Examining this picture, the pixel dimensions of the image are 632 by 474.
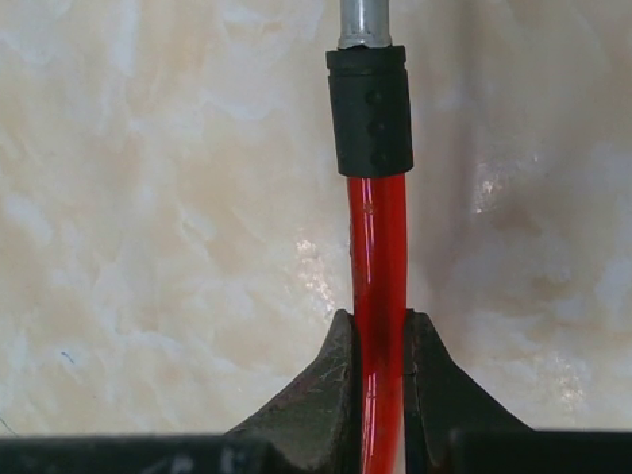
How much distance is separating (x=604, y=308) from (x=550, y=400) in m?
0.031

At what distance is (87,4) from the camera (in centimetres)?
19.7

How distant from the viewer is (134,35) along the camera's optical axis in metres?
0.191

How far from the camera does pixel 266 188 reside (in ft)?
0.593

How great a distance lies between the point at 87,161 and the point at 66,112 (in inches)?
0.69

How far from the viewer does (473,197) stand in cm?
14.8

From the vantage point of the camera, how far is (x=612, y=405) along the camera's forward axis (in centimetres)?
14.3

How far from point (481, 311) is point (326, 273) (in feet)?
0.159

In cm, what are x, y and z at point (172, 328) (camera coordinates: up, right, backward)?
(-3.3, -5.0, -21.8)

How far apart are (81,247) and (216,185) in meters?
0.070

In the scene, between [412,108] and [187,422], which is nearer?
[412,108]

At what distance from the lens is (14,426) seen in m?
0.286

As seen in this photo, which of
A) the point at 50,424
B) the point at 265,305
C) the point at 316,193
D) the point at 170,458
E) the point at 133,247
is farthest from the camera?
the point at 50,424

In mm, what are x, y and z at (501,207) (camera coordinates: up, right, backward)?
(8, 48, -145)

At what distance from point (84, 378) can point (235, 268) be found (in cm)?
9.8

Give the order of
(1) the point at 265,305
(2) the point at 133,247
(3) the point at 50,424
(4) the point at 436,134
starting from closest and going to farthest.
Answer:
(4) the point at 436,134
(1) the point at 265,305
(2) the point at 133,247
(3) the point at 50,424

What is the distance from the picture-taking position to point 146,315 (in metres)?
0.222

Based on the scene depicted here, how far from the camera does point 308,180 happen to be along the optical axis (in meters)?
0.172

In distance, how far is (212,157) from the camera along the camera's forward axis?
0.188 metres

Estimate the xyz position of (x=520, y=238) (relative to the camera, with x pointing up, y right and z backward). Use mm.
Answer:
(0, 53, -144)

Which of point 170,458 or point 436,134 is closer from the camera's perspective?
point 170,458

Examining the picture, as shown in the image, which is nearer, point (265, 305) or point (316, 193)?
point (316, 193)

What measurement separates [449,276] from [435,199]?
0.071 feet
